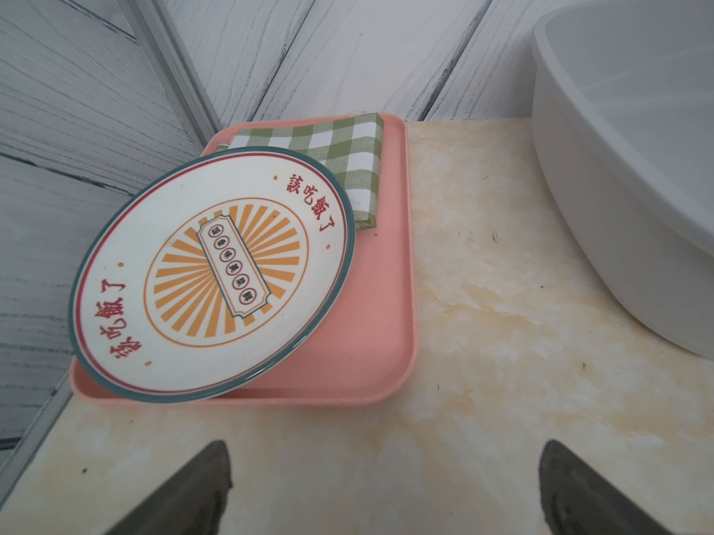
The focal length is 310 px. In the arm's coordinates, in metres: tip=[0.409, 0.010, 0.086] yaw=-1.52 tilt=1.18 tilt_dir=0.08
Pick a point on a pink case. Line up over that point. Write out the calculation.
Pink case: pixel (350, 365)
Going straight down, the gripper lands at: (384, 489)
Error right in the image ≈ -0.020 m
Error up in the image ≈ 0.061 m
Image right, in the arm's axes = (cos(yaw), sin(yaw)) = (cos(-1.52), sin(-1.52)) = (0.051, -0.999)
Image up, in the arm's axes = (-sin(yaw), cos(yaw)) = (0.999, 0.051)
Move = error right * image right + error up * image up = -0.020 * (0.051, -0.999) + 0.061 * (0.999, 0.051) = (0.060, 0.023) m
New position = tip + move = (0.409, 0.010) + (0.060, 0.023) = (0.469, 0.033) m
Length of the move = sqrt(0.060^2 + 0.023^2) = 0.064 m
Lined up before the move (within 0.02 m)? 0.064 >= 0.02, so no
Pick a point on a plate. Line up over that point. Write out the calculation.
Plate: pixel (213, 272)
Going straight down, the gripper lands at: (384, 489)
Error right in the image ≈ -0.125 m
Error up in the image ≈ 0.126 m
Image right, in the arm's axes = (cos(yaw), sin(yaw)) = (cos(-1.52), sin(-1.52)) = (0.051, -0.999)
Image up, in the arm's axes = (-sin(yaw), cos(yaw)) = (0.999, 0.051)
Move = error right * image right + error up * image up = -0.125 * (0.051, -0.999) + 0.126 * (0.999, 0.051) = (0.119, 0.131) m
New position = tip + move = (0.409, 0.010) + (0.119, 0.131) = (0.528, 0.141) m
Length of the move = sqrt(0.119^2 + 0.131^2) = 0.177 m
Lined up before the move (within 0.02 m)? 0.177 >= 0.02, so no
